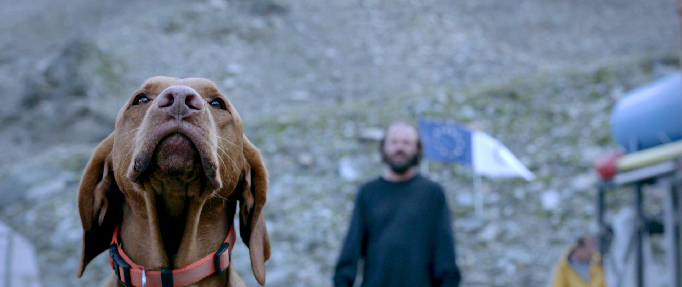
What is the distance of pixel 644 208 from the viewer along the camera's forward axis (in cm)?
697

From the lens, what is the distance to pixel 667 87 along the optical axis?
13.3 feet

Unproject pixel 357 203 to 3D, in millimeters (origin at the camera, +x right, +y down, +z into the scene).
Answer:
(108, 403, 3062)

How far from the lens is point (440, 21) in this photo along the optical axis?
20625mm

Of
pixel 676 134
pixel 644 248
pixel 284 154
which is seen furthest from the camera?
pixel 284 154

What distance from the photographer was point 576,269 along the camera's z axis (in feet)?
15.8

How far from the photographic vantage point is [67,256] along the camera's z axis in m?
6.76

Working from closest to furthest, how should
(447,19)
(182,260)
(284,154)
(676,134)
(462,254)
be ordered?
1. (182,260)
2. (676,134)
3. (462,254)
4. (284,154)
5. (447,19)

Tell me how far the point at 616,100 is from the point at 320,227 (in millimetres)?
6729

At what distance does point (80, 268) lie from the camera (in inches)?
62.7

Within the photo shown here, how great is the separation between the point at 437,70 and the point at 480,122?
7.49 m

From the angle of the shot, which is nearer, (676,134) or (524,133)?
(676,134)

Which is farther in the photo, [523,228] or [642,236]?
[523,228]

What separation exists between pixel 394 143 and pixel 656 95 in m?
2.68

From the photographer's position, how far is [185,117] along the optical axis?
1.33 meters

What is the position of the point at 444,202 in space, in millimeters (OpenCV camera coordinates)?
(665, 380, 2936)

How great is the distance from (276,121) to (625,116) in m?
7.00

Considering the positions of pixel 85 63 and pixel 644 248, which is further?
pixel 85 63

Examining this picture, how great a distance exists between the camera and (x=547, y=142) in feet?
28.5

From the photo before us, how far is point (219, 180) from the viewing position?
1.40 metres

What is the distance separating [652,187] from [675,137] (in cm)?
403

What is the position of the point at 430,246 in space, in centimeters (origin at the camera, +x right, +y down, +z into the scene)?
(56, 65, 289)

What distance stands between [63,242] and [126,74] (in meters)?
8.39
